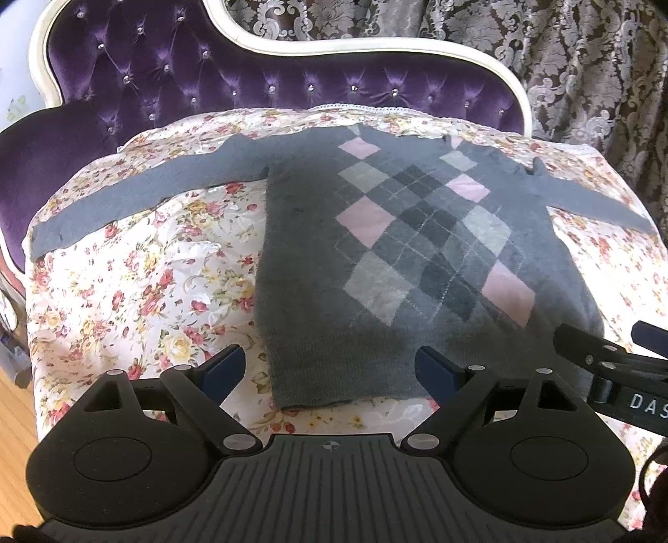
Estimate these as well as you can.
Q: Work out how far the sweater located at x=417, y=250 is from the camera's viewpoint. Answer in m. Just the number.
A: 0.298
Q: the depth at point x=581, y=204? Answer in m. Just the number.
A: 0.409
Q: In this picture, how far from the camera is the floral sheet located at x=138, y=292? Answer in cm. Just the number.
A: 29.5
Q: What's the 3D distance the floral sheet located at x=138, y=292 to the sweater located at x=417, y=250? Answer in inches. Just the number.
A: 11.8
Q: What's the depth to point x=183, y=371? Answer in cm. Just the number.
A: 9.5
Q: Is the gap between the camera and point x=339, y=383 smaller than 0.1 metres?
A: Nope
